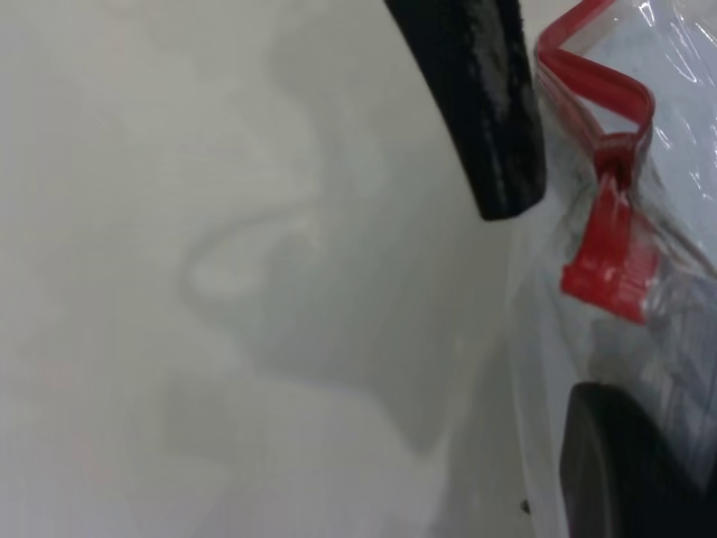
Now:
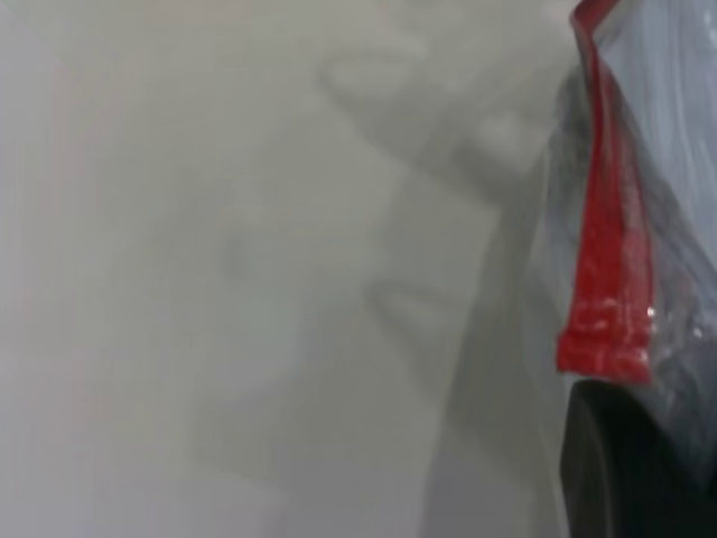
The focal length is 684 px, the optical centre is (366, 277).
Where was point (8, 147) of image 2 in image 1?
out of view
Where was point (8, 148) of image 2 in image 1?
out of view
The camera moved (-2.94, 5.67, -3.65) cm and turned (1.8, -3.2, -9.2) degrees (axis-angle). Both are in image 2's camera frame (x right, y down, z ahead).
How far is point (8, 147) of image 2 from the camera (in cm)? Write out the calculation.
In image 1: out of view, so can't triangulate
Estimated depth: about 31.0 cm
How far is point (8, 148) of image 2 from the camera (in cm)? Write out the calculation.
In image 1: out of view, so can't triangulate
Estimated depth: about 31.0 cm
